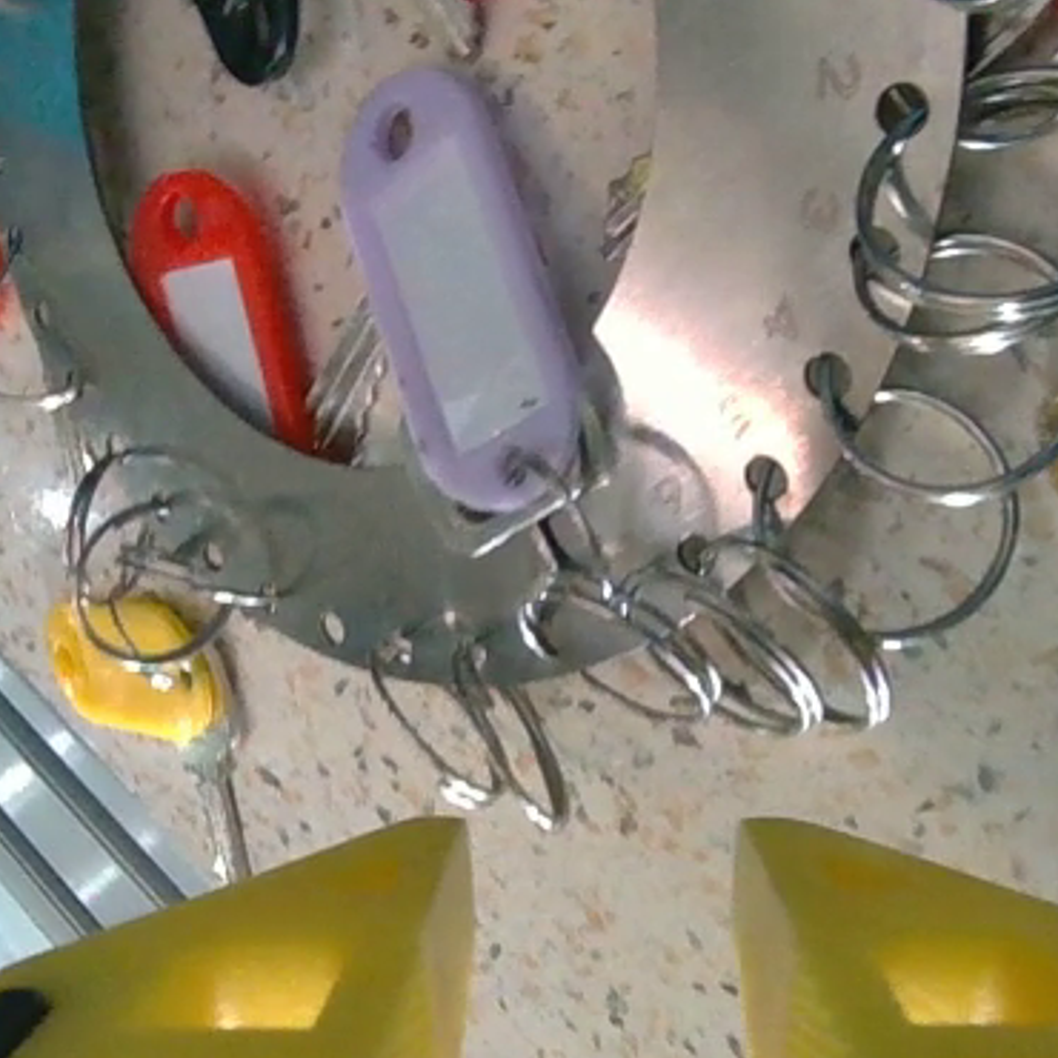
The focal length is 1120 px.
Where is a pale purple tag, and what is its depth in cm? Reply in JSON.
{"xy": [467, 301], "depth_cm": 11.8}
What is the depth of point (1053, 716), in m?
0.10
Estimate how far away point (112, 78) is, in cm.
15.3
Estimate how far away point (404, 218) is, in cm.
12.1
